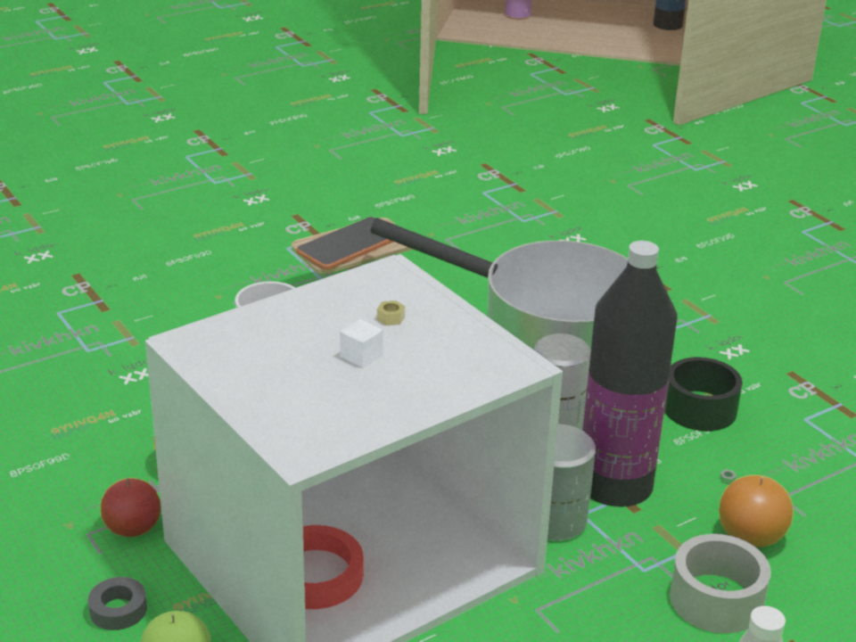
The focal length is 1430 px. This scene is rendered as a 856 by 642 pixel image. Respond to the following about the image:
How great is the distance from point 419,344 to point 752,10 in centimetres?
131.4

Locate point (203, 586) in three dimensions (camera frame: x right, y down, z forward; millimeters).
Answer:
(-233, 276, 1492)

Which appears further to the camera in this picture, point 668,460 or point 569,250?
point 569,250

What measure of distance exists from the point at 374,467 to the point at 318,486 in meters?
0.072

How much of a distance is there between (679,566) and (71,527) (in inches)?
25.77

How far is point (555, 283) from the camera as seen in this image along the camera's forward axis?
1.928 m

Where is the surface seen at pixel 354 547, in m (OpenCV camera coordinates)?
(-0.077, 0.236, 1.498)

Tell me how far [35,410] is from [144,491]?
283 millimetres

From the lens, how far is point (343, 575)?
1.461 m

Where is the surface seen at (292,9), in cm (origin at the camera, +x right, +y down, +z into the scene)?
(-27.7, -63.4, 291.7)

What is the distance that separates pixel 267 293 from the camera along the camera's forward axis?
5.895 ft

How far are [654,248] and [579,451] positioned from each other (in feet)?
0.753

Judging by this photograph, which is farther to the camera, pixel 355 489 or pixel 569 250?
pixel 569 250

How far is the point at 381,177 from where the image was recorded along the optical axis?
2292mm

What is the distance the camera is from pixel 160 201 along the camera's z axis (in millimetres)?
2207

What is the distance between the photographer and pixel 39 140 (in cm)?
237.5

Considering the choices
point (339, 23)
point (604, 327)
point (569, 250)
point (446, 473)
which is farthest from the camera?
point (339, 23)

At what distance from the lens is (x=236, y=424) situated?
1.300 metres

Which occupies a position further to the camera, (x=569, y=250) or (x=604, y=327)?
(x=569, y=250)

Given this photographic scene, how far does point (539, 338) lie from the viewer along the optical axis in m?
1.754

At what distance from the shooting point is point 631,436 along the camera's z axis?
5.132 feet

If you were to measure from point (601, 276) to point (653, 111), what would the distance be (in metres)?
0.724

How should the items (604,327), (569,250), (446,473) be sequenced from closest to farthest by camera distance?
(604,327), (446,473), (569,250)
